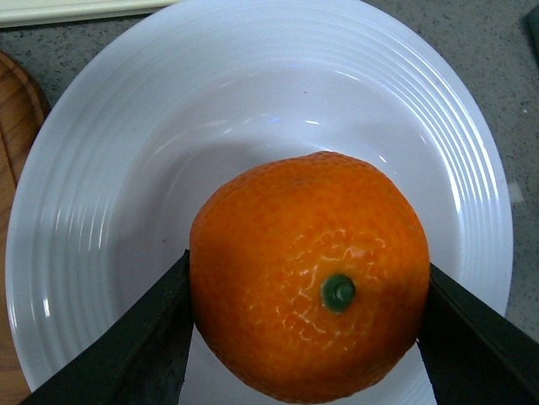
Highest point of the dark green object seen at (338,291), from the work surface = 3.5 in
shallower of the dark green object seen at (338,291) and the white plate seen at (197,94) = The dark green object
